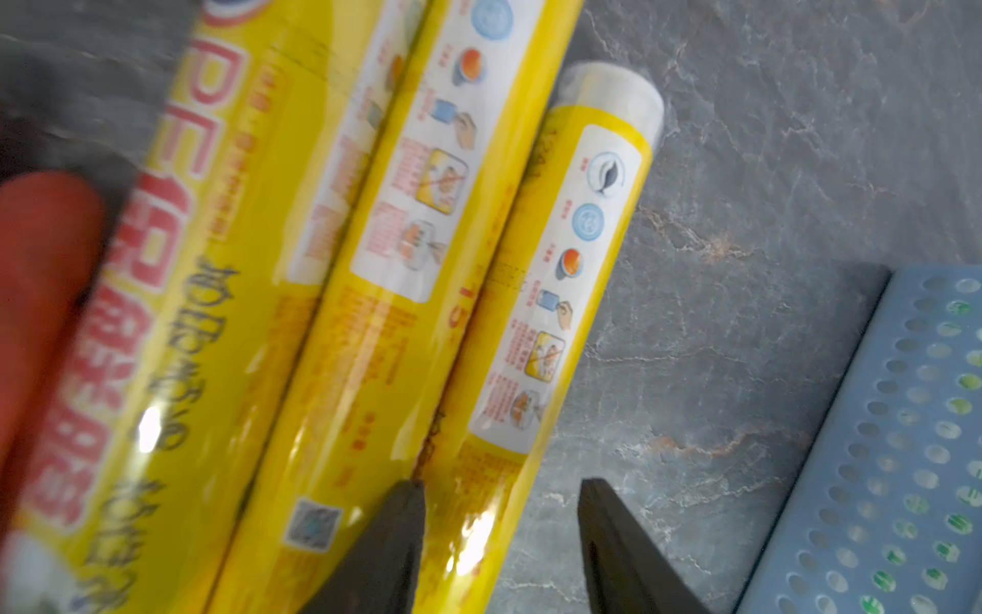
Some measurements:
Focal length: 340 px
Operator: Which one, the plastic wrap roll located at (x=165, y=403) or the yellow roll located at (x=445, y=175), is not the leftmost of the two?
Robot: The yellow roll.
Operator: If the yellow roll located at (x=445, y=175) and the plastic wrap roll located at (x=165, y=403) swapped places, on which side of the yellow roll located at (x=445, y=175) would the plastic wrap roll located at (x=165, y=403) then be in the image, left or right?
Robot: Right.
